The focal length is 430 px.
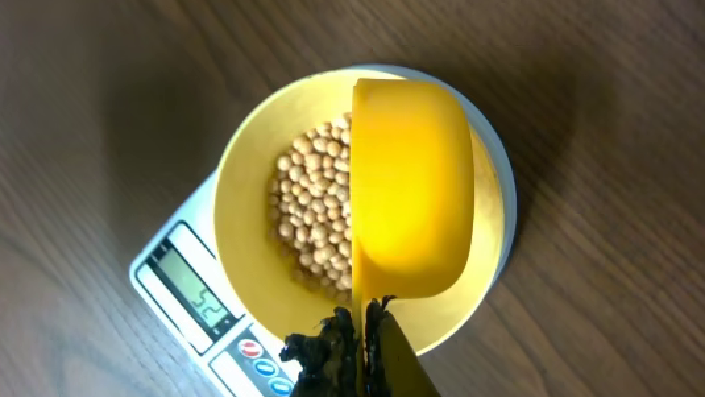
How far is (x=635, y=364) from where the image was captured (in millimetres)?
234

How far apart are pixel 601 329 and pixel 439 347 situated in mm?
89

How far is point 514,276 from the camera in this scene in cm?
24.2

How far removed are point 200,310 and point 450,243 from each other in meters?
0.199

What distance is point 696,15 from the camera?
8.65 inches

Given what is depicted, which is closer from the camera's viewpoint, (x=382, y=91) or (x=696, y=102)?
(x=382, y=91)

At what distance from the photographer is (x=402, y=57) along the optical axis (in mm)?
246

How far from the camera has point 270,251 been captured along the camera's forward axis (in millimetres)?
206

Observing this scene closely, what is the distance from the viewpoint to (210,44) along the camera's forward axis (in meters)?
0.265

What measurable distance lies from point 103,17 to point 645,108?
1.085 feet

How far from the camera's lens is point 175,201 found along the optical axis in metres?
0.275

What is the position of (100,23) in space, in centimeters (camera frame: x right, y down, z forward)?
(-16.6, -11.5, 27.7)

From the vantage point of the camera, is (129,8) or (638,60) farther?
(129,8)

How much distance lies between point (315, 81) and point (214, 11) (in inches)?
5.36

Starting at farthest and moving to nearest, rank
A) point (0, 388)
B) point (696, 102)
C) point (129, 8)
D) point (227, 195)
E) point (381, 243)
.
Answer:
point (0, 388) → point (129, 8) → point (696, 102) → point (227, 195) → point (381, 243)

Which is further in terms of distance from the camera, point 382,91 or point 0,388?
point 0,388

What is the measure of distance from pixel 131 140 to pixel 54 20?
0.099 metres

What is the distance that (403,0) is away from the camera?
244 mm

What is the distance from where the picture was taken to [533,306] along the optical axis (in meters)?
0.241

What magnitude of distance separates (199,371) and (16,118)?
0.708 feet

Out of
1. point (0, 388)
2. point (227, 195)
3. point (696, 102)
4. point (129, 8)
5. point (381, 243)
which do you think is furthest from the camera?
point (0, 388)

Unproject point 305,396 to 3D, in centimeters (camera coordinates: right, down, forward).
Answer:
(-0.7, 3.0, 6.6)

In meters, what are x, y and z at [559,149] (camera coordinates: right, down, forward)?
(0.113, -0.027, 0.234)
